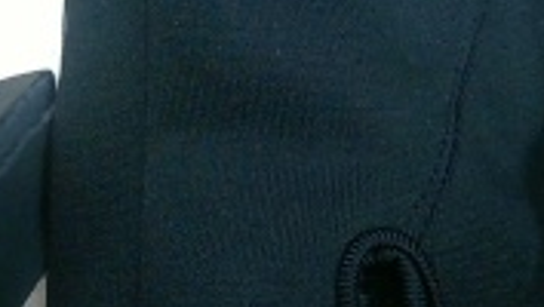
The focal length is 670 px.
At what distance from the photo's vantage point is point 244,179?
0.09 metres

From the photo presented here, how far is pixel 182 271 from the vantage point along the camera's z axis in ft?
0.29

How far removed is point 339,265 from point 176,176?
0.03m

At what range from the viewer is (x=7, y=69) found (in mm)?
103

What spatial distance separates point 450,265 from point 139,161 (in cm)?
4.6

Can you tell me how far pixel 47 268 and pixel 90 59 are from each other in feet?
0.10

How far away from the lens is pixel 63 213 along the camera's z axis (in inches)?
3.56

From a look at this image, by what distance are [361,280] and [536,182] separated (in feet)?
0.11

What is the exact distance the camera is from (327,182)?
94 millimetres

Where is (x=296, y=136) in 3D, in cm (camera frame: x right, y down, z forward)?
(0.3, -0.2, 9.5)

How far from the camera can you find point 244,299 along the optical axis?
0.293ft

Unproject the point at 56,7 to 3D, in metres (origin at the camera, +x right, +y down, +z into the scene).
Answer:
(-0.034, -0.023, 0.104)

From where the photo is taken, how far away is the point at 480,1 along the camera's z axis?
0.10m

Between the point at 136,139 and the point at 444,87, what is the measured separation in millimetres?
47

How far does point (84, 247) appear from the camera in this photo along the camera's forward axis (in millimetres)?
89

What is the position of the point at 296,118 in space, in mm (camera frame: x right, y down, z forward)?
(4, -5, 96)

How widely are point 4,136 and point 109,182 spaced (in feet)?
0.05

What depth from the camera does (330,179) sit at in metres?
0.10
